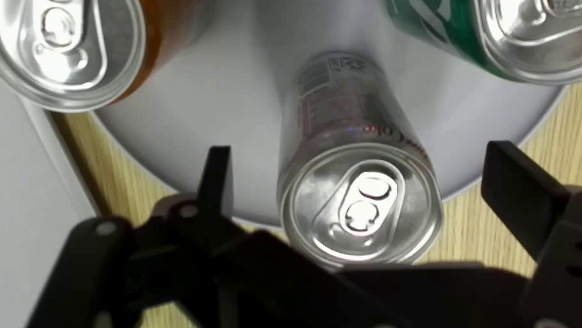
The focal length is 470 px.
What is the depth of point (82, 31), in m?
0.139
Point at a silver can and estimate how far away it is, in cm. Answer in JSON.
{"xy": [358, 194], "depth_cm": 15.4}
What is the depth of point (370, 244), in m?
0.161
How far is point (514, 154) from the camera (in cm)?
14.4
